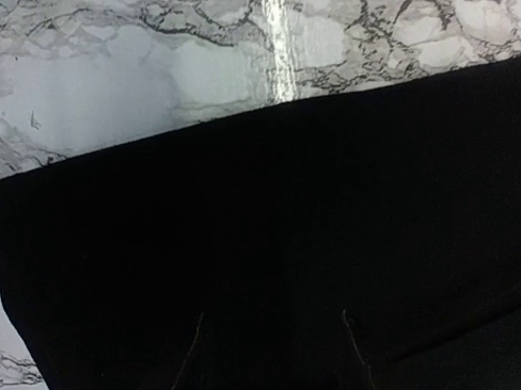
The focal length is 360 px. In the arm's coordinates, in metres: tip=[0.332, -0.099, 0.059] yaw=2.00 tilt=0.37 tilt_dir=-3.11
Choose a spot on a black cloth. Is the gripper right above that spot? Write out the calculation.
Black cloth: pixel (395, 240)
Spot straight below the gripper: (256, 267)
Error right in the image: about 0.062 m
Error up in the image: about 0.006 m
Image right, in the arm's axes = (cos(yaw), sin(yaw)) = (cos(2.00), sin(2.00)) = (-0.416, 0.909)
Image up, in the arm's axes = (-sin(yaw), cos(yaw)) = (-0.909, -0.416)
Move = error right * image right + error up * image up = 0.062 * (-0.416, 0.909) + 0.006 * (-0.909, -0.416) = (-0.031, 0.054) m
Goal = tip + move = (0.332, -0.099) + (-0.031, 0.054) = (0.301, -0.045) m
Distance to move = sqrt((-0.031)^2 + 0.054^2) = 0.062 m
Lined up (within 0.02 m)? 0.062 >= 0.02, so no
